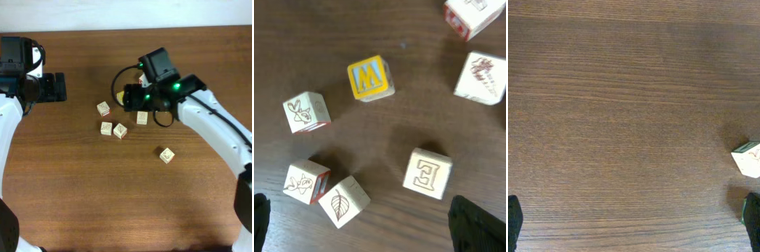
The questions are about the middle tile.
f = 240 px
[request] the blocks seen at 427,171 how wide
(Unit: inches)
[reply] 1.2
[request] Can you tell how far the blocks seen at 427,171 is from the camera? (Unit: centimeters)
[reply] 18.2
